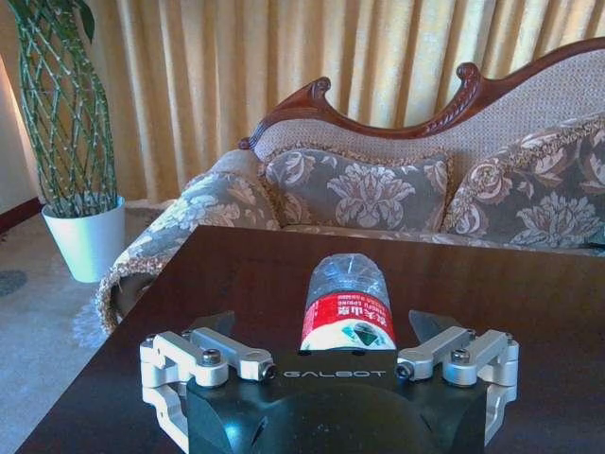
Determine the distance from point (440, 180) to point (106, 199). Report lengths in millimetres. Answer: 1444 mm
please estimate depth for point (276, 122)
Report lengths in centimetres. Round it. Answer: 155 cm
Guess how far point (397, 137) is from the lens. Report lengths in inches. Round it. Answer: 60 in
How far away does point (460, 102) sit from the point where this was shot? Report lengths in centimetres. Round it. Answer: 149 cm
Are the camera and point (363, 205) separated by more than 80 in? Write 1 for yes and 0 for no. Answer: 0
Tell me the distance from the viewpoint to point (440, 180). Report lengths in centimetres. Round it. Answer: 139 cm
